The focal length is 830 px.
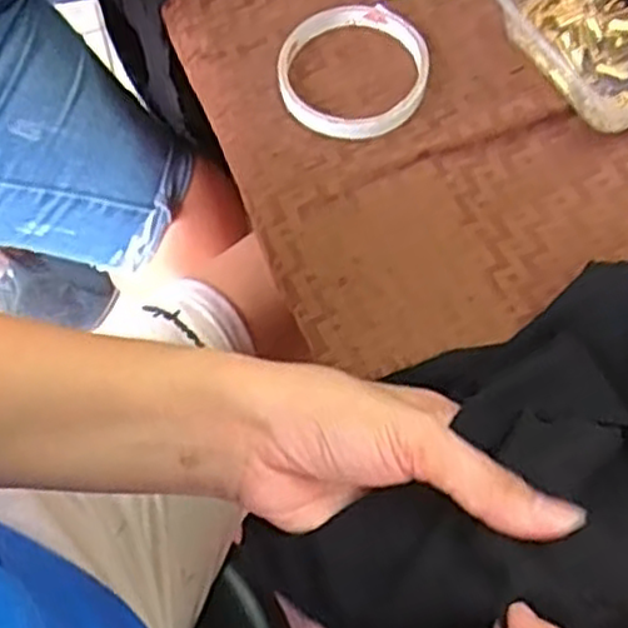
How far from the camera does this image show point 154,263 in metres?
0.695

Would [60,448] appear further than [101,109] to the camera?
No

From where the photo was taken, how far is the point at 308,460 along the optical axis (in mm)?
301

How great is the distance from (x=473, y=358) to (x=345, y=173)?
0.122 metres

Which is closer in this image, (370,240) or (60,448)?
(60,448)

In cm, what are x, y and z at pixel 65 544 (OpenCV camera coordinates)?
(-14.0, 13.0, 47.1)

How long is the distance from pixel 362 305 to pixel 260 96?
0.457ft

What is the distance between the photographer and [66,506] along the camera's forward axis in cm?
47.5

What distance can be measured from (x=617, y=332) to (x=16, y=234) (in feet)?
1.635

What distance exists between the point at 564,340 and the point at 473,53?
0.186 meters

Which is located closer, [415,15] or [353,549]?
[353,549]

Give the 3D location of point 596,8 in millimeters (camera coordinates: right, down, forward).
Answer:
(164, -178, 475)

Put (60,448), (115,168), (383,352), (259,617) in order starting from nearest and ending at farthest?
(60,448)
(383,352)
(259,617)
(115,168)

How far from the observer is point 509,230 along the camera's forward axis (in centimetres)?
44.6

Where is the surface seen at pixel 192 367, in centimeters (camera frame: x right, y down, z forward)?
(-4.7, 2.0, 32.0)

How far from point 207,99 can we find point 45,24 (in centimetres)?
30.2

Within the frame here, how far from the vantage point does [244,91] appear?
47.1 cm

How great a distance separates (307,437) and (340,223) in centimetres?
16.6

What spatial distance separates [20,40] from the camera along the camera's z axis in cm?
66.6

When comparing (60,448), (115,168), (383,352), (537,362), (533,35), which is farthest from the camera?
(115,168)

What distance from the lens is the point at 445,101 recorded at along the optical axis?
1.512 ft

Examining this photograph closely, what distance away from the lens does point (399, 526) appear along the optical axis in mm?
322

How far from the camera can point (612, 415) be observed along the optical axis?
0.367 metres
